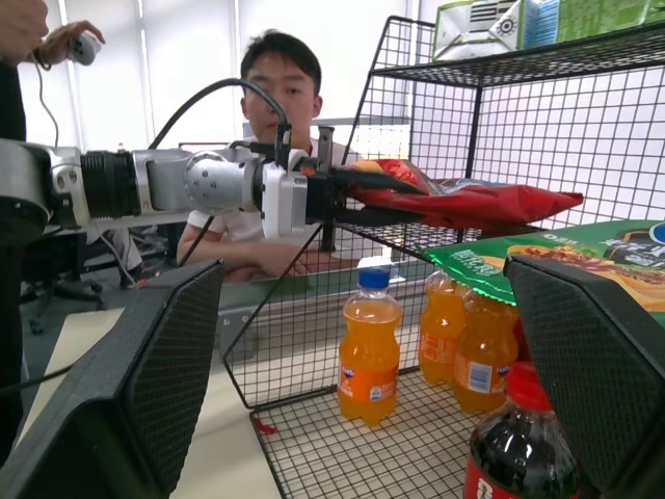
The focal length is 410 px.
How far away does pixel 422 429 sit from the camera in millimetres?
418

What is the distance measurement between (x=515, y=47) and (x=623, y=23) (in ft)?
0.226

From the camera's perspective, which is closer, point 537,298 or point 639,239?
point 537,298

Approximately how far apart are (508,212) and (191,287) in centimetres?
29.0

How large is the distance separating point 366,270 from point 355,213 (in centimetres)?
7.7

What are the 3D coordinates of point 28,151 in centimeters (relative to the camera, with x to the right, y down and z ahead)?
(-22.1, -7.2, 30.4)

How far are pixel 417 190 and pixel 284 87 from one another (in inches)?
22.72

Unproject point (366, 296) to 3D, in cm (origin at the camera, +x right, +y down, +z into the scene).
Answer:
(4.0, 4.8, 40.6)

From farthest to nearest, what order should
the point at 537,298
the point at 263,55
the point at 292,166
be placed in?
the point at 263,55 → the point at 292,166 → the point at 537,298

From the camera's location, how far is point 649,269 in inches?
8.24

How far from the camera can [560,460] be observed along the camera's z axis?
0.770 ft

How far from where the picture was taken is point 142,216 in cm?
35.9

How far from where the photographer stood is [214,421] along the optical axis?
425mm

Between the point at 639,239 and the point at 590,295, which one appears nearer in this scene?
the point at 590,295

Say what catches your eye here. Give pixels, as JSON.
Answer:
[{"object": "person", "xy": [275, 94]}]

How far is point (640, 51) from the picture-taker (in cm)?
28.8

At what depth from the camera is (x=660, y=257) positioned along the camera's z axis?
0.230 metres

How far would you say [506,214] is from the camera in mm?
313
